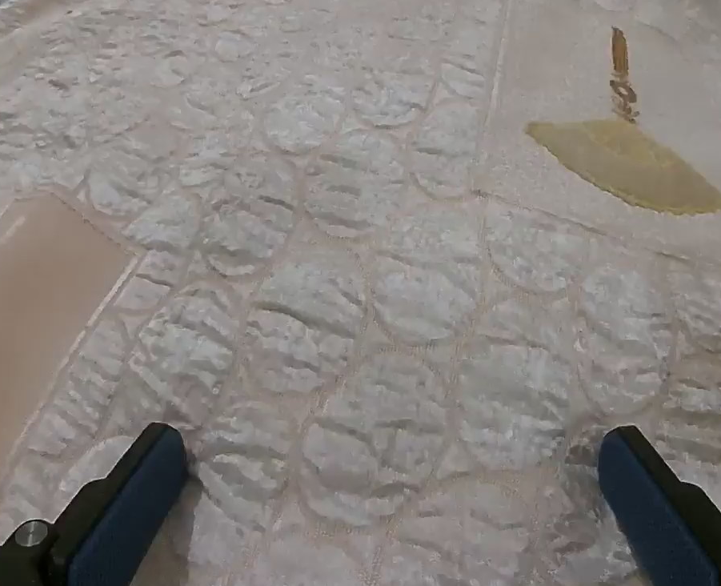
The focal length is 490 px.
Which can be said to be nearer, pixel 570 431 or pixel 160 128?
pixel 570 431

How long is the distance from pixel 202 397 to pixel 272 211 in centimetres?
5.6

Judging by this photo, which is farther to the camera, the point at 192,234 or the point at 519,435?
the point at 192,234

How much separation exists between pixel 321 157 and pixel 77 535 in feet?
0.40

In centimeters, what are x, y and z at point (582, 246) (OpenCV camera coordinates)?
(5.9, -1.3, 12.2)

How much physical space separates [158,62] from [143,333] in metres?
0.15

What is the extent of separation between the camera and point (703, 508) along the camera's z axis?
0.207 ft

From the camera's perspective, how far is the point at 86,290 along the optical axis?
0.13 meters

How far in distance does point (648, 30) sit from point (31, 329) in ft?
0.88

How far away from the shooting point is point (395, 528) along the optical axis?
0.09 metres

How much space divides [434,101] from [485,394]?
10.4cm

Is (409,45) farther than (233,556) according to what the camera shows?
Yes

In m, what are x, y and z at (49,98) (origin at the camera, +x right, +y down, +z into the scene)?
(-0.160, -0.098, 0.202)

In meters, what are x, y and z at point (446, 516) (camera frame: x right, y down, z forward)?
(0.016, 0.043, 0.088)

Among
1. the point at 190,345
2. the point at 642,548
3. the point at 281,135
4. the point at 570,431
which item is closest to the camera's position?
the point at 642,548

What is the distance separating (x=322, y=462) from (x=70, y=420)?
66mm

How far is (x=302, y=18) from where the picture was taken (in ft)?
0.67

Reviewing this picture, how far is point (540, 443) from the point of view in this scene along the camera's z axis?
9.4 cm

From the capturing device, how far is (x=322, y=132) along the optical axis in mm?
154

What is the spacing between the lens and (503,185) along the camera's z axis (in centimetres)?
13.6

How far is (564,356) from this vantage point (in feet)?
0.34

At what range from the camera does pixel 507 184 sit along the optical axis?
136mm

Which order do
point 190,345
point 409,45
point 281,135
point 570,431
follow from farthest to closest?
point 409,45 > point 281,135 > point 190,345 > point 570,431
